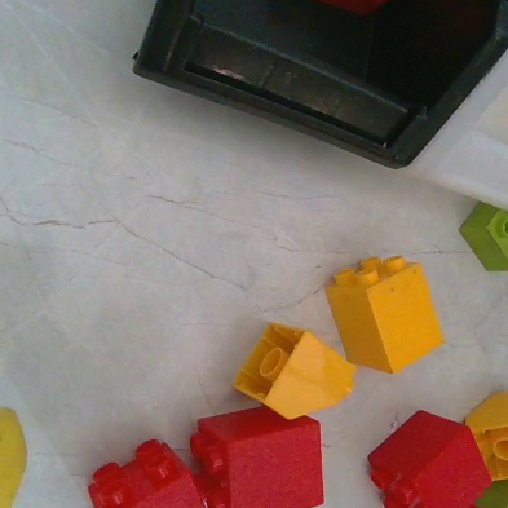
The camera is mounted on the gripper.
Is the green brick seen at column 502, row 238 neither right of the centre nor in the exact middle of the photo? no
If the green brick seen at column 502, row 238 were perfectly sharp in this shot, would any blur on the red lego seen at column 260, row 458 come from it being behind the focus or in front of the focus? in front of the focus
Would the green brick seen at column 502, row 238 need a longer hook than the red lego seen at column 260, row 458 to pull it in to the camera? yes
Between the red lego seen at column 260, row 458 and the green brick seen at column 502, row 238, which would max() with key set to pixel x return, the green brick seen at column 502, row 238 or the red lego seen at column 260, row 458? the green brick
If the arm adds an item to the right end of the row formed by the red lego seen at column 260, row 458 and the yellow brick seen at column 387, row 319, which one does it go next to, the yellow brick seen at column 387, row 319 or the red lego seen at column 260, row 458? the yellow brick
